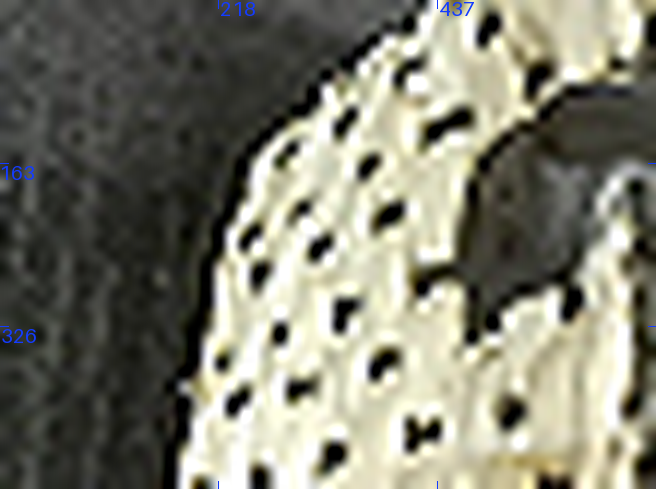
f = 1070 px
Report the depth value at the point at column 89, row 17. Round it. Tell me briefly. About 15 inches from the camera.
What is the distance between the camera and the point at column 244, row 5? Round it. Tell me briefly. It's roughly 16 inches from the lens.
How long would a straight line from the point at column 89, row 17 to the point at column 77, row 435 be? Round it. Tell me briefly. Approximately 5 inches.
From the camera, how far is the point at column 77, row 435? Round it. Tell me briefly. It's 13 inches away.
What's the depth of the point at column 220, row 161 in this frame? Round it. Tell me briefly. Around 15 inches.
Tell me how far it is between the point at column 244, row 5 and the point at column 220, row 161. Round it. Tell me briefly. About 2 inches.
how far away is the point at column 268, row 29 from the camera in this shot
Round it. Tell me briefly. Approximately 16 inches.
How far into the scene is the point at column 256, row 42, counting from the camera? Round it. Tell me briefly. 15 inches.
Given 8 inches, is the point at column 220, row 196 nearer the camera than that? no
